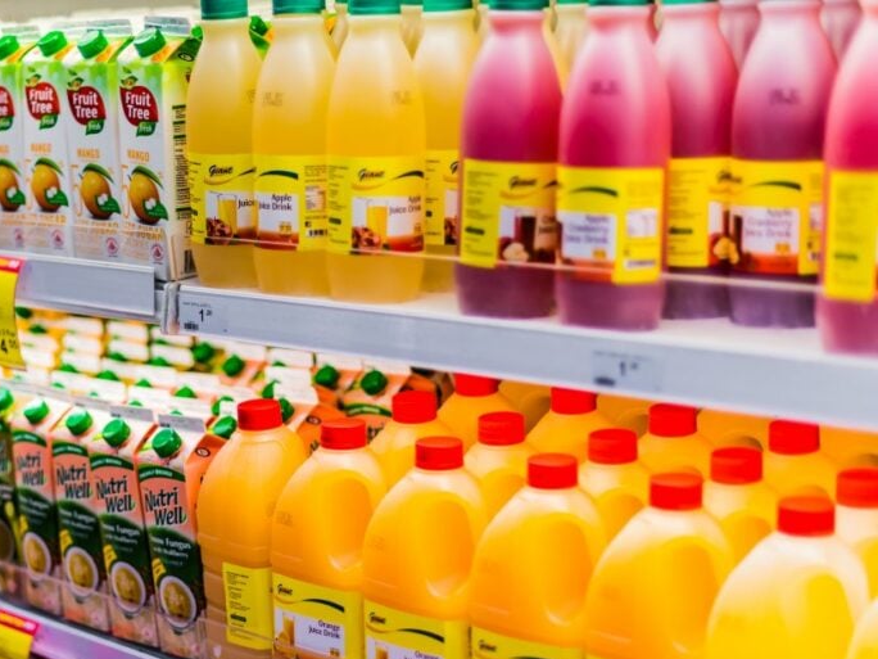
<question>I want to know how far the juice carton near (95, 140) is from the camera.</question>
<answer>approximately 2.10 meters</answer>
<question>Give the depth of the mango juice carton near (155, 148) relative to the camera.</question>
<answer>approximately 2.03 meters</answer>
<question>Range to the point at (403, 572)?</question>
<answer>approximately 1.80 meters</answer>
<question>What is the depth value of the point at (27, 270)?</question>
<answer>approximately 2.10 meters</answer>
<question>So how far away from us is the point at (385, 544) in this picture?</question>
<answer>approximately 1.81 meters</answer>
